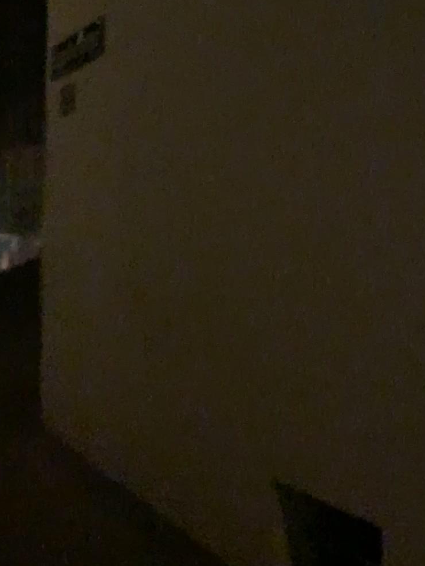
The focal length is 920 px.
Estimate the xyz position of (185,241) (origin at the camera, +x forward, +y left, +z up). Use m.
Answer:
(4.02, 0.12, 0.18)

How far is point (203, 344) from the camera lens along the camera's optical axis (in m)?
3.88

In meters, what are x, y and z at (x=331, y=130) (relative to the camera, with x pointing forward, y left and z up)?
(3.02, -0.39, 0.50)

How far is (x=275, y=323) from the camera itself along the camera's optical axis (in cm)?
336

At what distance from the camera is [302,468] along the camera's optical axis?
324cm

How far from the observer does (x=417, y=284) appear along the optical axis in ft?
8.66

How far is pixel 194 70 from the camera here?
3967 millimetres

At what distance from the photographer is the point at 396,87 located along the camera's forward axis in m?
2.71

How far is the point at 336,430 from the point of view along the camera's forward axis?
3034 millimetres

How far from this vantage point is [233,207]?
3640 millimetres

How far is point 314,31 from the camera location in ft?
10.2
